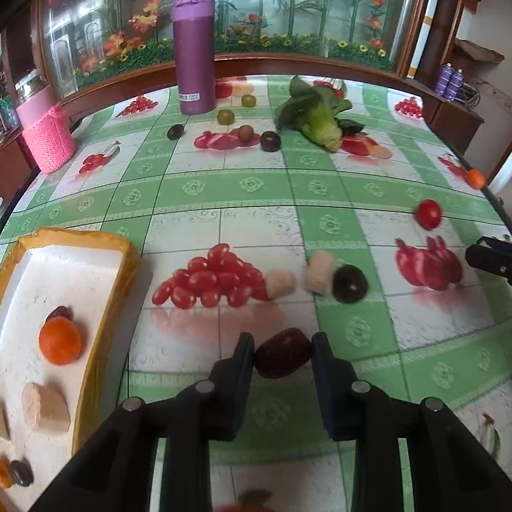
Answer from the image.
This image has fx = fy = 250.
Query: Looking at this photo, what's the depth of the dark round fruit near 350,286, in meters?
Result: 0.163
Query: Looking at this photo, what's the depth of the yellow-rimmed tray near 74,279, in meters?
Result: 0.160
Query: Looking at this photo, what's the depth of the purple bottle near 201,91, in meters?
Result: 0.289
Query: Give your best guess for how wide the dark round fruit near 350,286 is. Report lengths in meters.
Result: 0.026
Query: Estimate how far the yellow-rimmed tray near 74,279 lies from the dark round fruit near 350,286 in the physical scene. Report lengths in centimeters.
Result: 22.9
